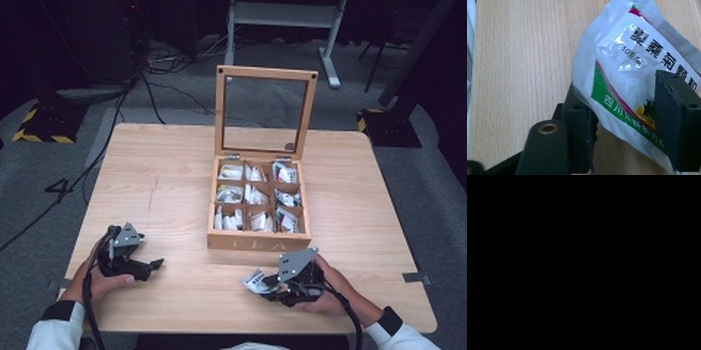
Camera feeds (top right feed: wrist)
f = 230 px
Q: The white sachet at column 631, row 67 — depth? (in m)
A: Approximately 0.083 meters
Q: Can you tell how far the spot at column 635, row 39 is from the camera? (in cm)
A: Approximately 8.3 centimeters
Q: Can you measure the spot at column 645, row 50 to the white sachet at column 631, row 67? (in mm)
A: Approximately 9 millimeters
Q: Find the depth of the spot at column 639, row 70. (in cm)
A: Approximately 8.4 centimeters
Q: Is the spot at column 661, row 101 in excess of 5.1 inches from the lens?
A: No
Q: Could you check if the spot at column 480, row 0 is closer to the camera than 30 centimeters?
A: Yes
